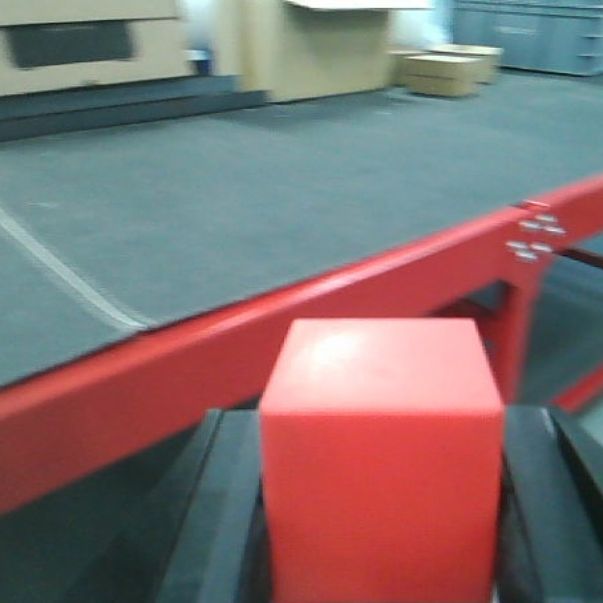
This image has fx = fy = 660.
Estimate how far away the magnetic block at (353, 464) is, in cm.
9.4
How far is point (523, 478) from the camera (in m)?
0.109
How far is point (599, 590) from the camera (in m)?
0.084
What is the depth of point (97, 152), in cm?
122.4
